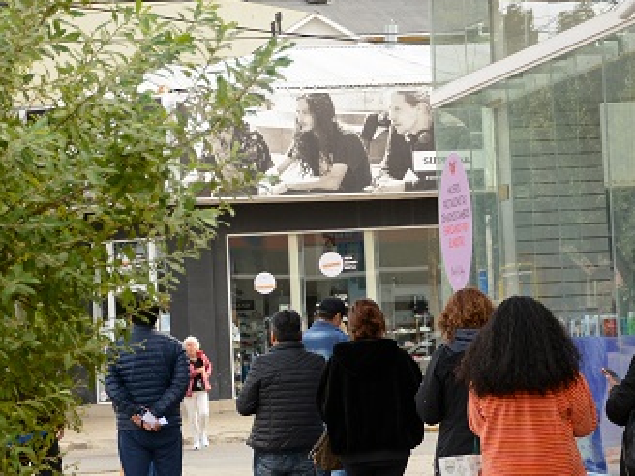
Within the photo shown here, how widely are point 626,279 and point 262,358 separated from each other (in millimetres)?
2356

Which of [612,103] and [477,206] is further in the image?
[477,206]

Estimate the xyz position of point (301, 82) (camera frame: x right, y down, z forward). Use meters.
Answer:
(-0.31, -2.96, 33.85)

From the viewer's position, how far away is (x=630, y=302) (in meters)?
10.7

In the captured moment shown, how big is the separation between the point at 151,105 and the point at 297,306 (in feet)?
96.7

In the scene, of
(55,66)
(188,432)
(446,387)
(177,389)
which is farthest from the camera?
(188,432)

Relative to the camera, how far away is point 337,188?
1327 inches

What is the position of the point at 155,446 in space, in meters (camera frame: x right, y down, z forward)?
(-1.12, 1.44, 12.41)

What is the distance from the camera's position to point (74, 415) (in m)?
5.45

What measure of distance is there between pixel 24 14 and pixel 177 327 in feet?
97.3

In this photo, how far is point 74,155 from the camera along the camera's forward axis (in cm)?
503

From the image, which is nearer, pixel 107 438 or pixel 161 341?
pixel 161 341

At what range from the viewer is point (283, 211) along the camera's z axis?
34533 millimetres

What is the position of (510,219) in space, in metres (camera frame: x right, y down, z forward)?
(1.37, -0.13, 12.74)

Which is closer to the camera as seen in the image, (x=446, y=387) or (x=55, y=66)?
(x=55, y=66)

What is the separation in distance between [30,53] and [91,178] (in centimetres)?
38

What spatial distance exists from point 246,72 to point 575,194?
656 cm

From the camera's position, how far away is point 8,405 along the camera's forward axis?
4.97 meters

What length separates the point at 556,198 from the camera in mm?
11862

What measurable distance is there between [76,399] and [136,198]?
71cm

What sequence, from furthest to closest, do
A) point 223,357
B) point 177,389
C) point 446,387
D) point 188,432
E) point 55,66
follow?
point 223,357
point 188,432
point 177,389
point 446,387
point 55,66

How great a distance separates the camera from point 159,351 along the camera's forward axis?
12.6 m

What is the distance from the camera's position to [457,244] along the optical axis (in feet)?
45.4
